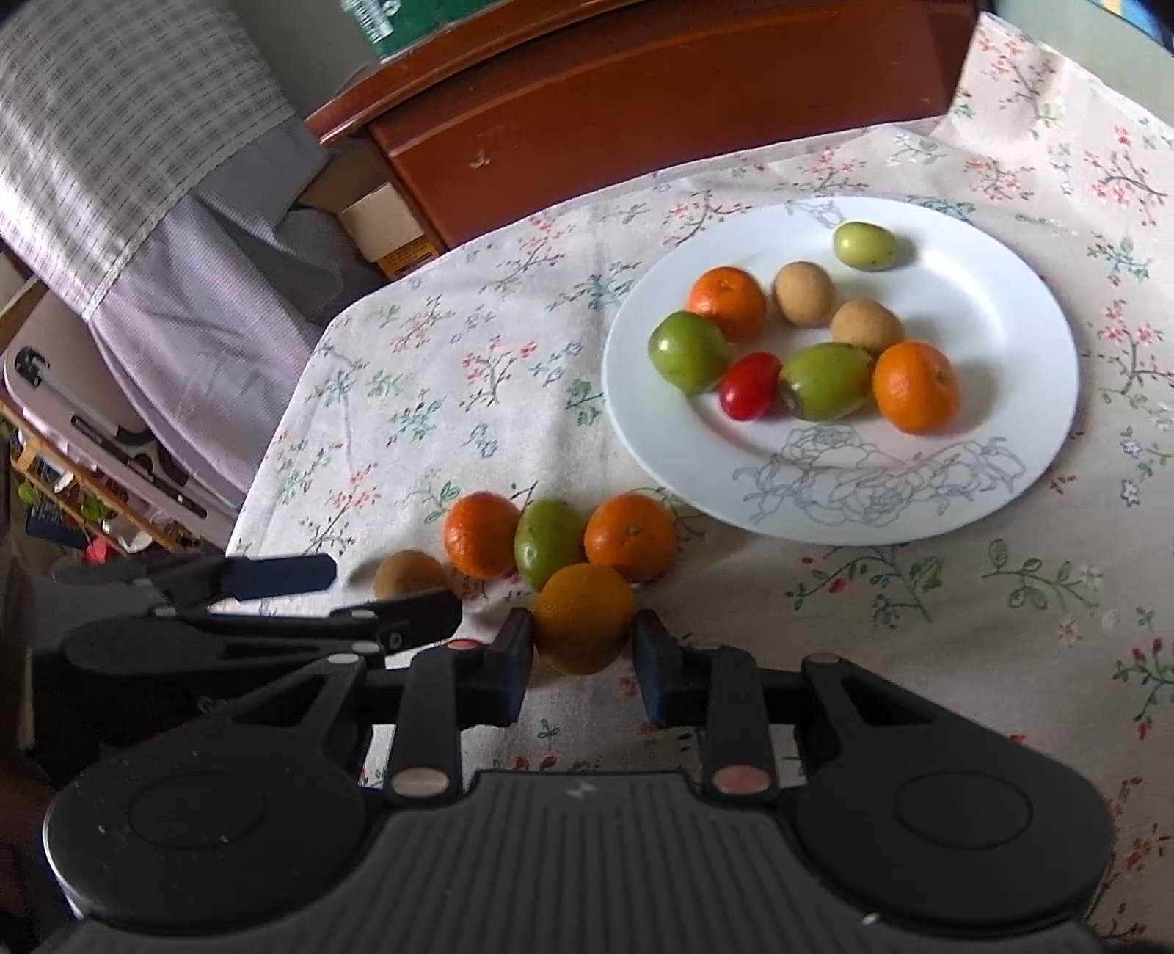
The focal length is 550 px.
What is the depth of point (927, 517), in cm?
14.0
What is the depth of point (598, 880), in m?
0.042
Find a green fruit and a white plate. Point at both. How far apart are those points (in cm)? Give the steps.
Green fruit: at (547, 541), depth ≈ 18.3 cm
White plate: at (1012, 293), depth ≈ 16.6 cm
Gap across the image ≈ 22.0 cm
Depth gap = 18.3 - 16.6 = 1.7 cm
Straight-line distance = √(gap across the image² + depth gap²) = √(22.0² + 1.7²) = 22.1 cm
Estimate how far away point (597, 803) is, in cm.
5.4
